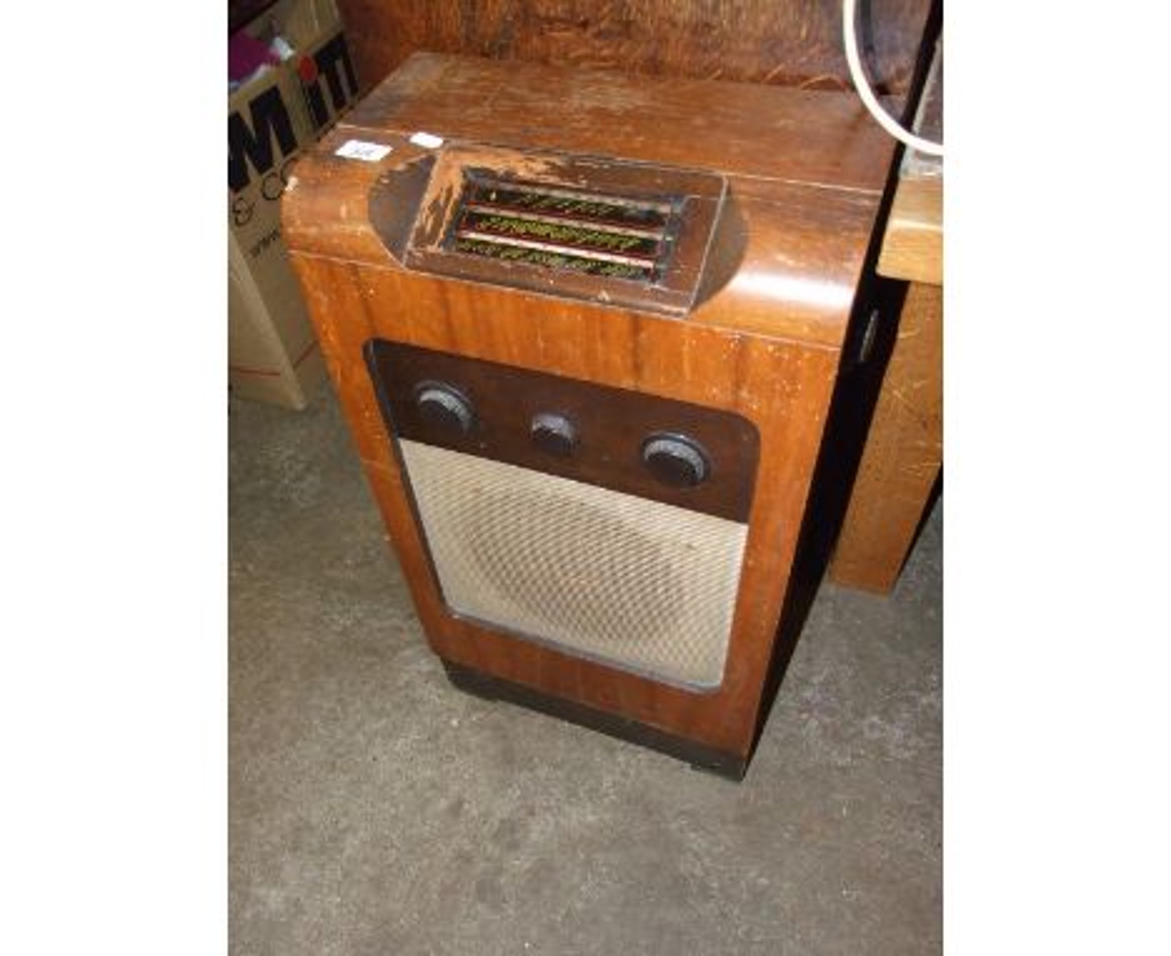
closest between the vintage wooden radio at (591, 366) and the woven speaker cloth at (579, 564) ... The vintage wooden radio
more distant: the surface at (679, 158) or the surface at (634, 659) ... The surface at (634, 659)
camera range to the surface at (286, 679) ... 195 cm
